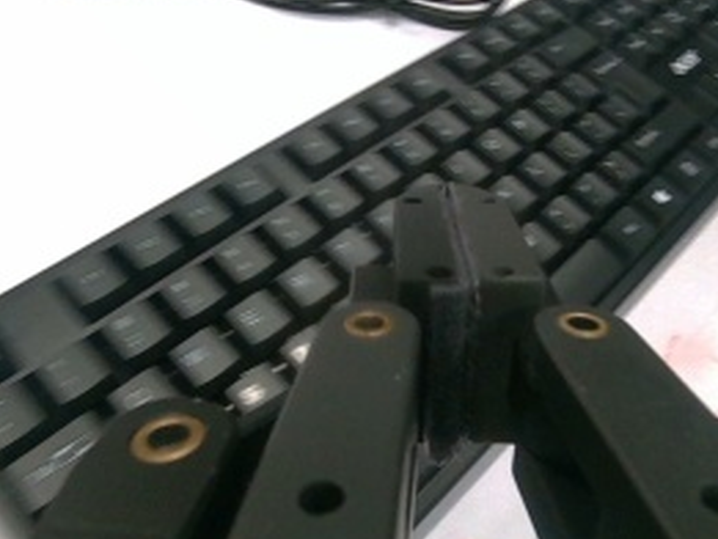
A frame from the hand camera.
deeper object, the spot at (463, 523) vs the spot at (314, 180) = spot at (314, 180)
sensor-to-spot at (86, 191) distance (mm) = 221
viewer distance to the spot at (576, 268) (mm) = 200
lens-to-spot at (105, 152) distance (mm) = 232
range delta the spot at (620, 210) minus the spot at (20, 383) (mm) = 58
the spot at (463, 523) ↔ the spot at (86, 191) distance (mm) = 171
